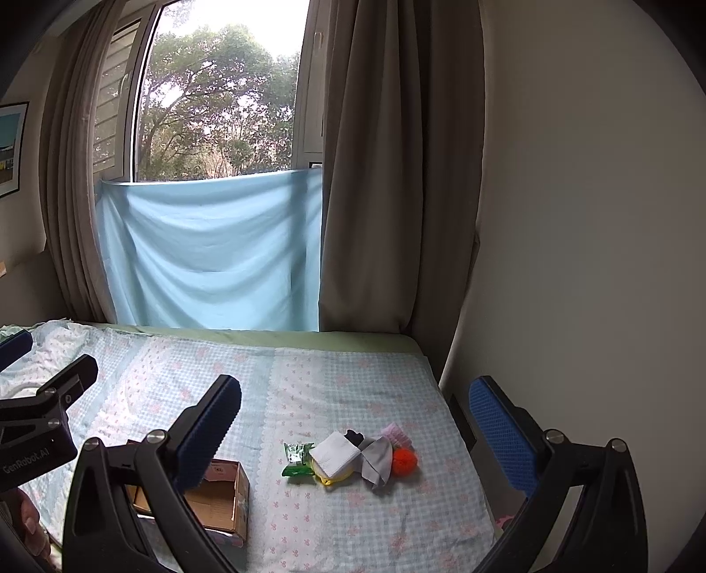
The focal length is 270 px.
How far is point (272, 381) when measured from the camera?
0.82 metres

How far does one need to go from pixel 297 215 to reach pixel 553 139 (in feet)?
3.21

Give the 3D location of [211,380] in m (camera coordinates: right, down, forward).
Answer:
(-0.472, 0.258, 0.782)

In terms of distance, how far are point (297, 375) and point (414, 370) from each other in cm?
39.5

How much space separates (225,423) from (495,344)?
866 mm

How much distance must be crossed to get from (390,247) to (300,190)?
1.509 feet

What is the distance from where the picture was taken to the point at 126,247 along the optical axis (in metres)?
1.02

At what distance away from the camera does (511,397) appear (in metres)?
0.67

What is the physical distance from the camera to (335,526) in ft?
1.41

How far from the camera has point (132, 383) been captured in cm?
68.8

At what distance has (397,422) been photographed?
2.304 feet

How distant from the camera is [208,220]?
1041 millimetres

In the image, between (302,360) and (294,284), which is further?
(294,284)

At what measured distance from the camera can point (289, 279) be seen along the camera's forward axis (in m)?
1.22

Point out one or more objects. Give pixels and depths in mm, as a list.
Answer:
- green packet (296,459): 549 mm
- wall (573,264): 466 mm
- orange ball (404,462): 540 mm
- white folded cloth (334,449): 588 mm
- grey cloth (378,460): 545 mm

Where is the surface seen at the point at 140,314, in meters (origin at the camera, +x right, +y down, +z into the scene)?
(-1.220, 0.068, 1.201)

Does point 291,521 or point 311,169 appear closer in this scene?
point 291,521
